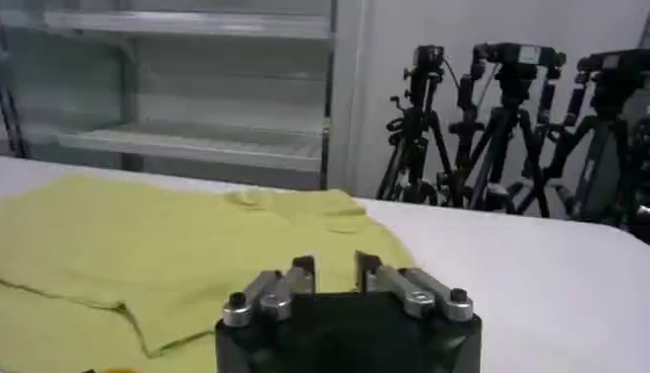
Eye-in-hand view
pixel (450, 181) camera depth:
40.1 in
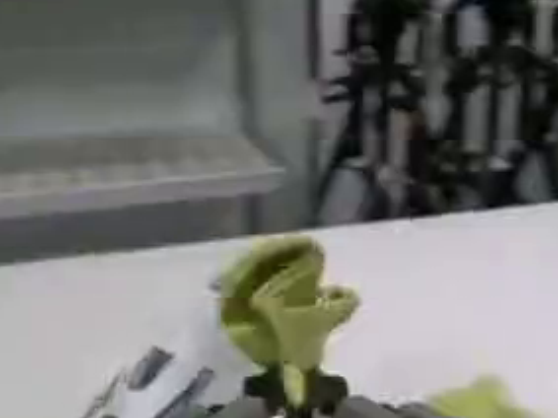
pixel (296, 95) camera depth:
41.5 in
